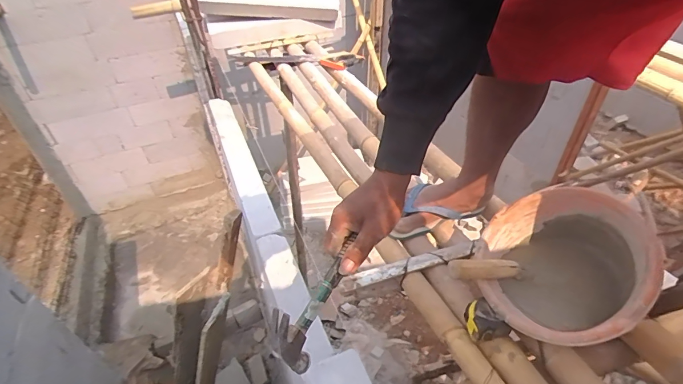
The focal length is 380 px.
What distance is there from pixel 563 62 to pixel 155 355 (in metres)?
2.590

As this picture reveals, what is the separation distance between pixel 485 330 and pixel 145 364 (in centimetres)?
222.3

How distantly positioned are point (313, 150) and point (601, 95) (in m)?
1.913

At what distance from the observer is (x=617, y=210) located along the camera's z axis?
0.597m

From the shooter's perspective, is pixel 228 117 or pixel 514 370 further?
pixel 228 117

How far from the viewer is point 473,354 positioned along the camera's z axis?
0.622m

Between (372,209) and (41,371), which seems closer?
(372,209)

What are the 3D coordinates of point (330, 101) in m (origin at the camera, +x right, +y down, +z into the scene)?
(-0.037, -0.303, 1.278)

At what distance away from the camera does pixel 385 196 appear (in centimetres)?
46.0

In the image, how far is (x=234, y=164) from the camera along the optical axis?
113.3 centimetres

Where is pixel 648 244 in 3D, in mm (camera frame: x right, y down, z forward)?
(437, 75, 544)

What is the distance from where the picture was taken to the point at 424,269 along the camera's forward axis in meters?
0.747

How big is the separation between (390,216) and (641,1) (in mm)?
360

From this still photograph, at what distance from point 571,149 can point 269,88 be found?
2013mm

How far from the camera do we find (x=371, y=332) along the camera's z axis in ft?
8.854

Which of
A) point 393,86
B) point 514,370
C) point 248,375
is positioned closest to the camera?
point 393,86

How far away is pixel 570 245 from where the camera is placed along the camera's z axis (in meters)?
0.698

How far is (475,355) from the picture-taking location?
0.620 m

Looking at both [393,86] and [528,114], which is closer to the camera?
[393,86]

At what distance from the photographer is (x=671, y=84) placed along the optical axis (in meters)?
1.282

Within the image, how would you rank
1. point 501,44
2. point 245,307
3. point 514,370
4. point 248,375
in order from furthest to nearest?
point 245,307 → point 248,375 → point 514,370 → point 501,44

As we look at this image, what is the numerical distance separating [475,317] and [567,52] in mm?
413

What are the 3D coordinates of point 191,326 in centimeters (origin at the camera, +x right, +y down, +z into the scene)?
(-53.8, 48.3, 137.3)
